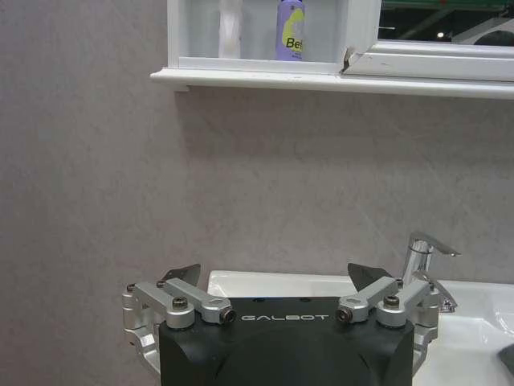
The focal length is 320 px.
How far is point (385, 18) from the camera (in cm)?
52.1
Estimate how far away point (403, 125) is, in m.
0.599
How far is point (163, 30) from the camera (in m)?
0.578
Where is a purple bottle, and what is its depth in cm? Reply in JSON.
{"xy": [291, 31], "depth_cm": 49.2}
